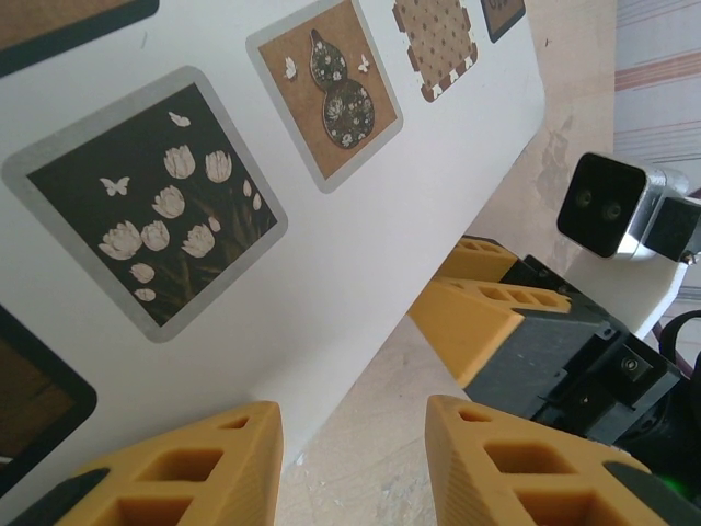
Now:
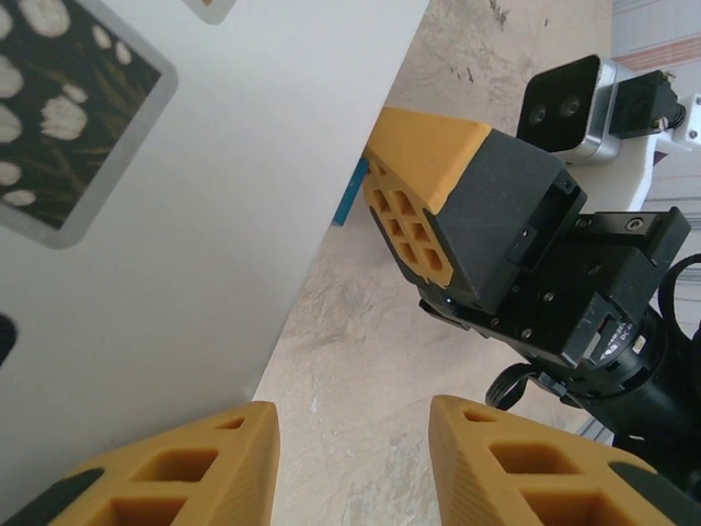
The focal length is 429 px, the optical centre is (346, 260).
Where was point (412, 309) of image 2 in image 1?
[405, 349]
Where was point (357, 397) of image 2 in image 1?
[346, 444]
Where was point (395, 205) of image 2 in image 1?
hidden
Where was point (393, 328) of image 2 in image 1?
[385, 370]
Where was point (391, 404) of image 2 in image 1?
[383, 448]
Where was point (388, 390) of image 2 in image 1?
[379, 434]
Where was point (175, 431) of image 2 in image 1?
on the gripper
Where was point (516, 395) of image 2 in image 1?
hidden
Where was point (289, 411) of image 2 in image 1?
hidden
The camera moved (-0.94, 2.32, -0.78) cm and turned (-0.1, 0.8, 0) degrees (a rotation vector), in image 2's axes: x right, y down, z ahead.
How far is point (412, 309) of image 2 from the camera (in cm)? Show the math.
Same point in image 1: (405, 349)
Lens distortion: small
With the camera's turn undone = (405, 349) rotated by (0.1, -0.8, 0) degrees = (399, 348)
Parallax in y = 348 − 309 = 39 px
Pixels from centre = 348 − 260 = 88 px
Depth = (focal length × move down − pixels from centre × move ahead) ÷ parallax = (429 × 2.32 − 88 × (-0.78)) ÷ 39 = (995.28 − (-68.64)) ÷ 39 = 1063.92 ÷ 39 = 27.3 cm
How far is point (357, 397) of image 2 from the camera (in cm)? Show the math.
Same point in image 1: (346, 444)
Lens distortion: small
With the camera's turn undone = (346, 444) rotated by (0.1, -0.8, 0) degrees = (340, 443)
Parallax in y = 443 − 397 = 46 px
Pixels from centre = 443 − 260 = 183 px
Depth = (focal length × move down − pixels from centre × move ahead) ÷ parallax = (429 × 2.32 − 183 × (-0.78)) ÷ 46 = (995.28 − (-142.74)) ÷ 46 = 1138.02 ÷ 46 = 24.7 cm
